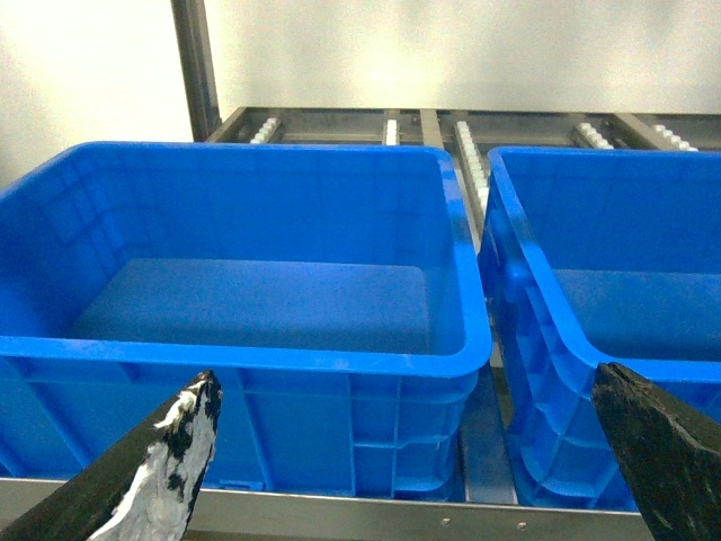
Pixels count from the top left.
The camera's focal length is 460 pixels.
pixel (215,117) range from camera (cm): 96.9
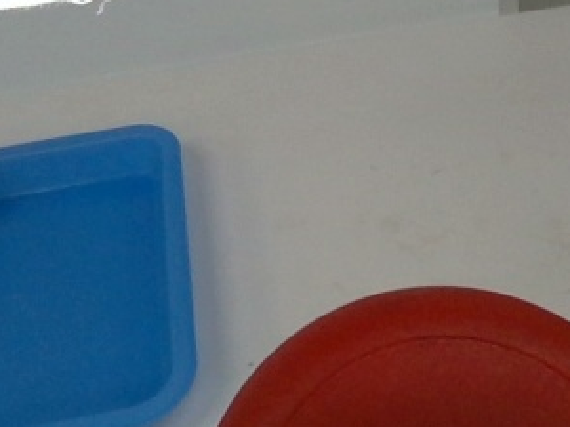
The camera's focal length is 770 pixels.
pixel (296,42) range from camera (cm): 71.1
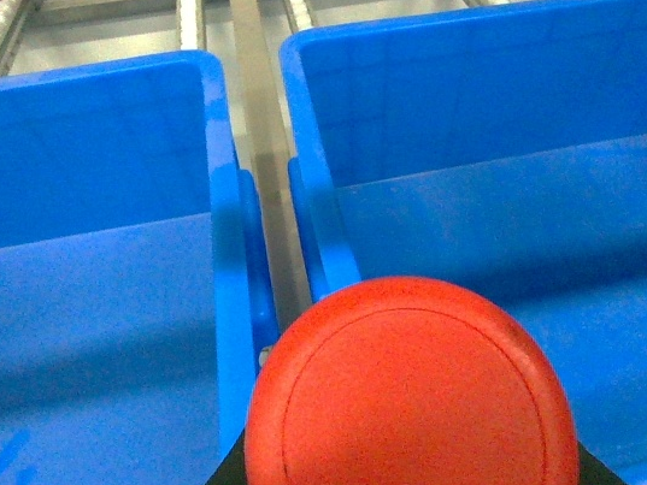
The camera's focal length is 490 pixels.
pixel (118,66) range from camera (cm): 33.1
